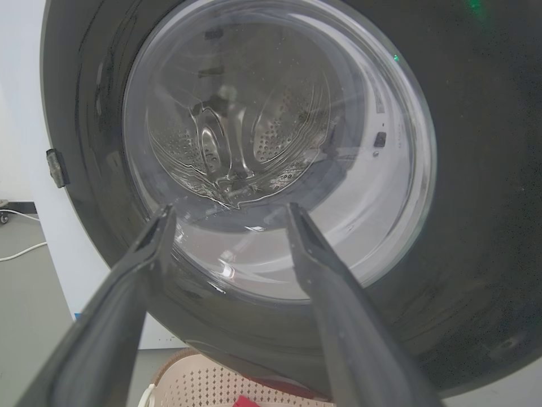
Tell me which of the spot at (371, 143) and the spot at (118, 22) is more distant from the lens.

the spot at (371, 143)

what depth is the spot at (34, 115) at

about 0.297 meters

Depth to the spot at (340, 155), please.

about 0.439 meters

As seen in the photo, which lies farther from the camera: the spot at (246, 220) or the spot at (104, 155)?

the spot at (246, 220)

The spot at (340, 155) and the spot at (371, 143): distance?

about 0.046 meters

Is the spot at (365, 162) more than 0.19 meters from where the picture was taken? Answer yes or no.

yes

